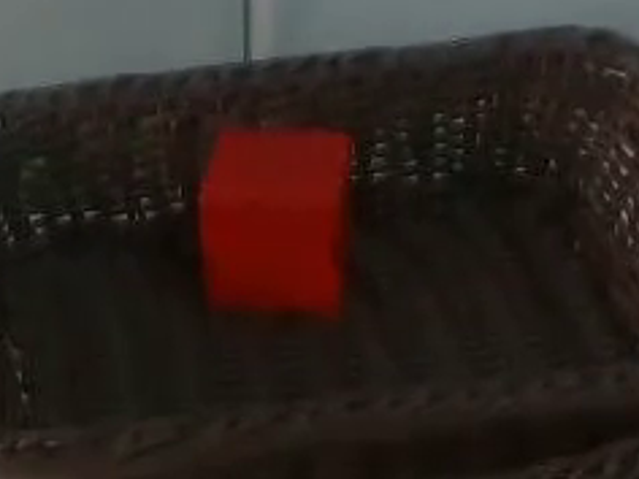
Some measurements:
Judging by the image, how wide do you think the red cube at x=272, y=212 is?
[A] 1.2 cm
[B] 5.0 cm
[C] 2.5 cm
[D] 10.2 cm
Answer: B
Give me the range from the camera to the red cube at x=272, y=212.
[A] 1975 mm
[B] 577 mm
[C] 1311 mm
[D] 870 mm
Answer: B
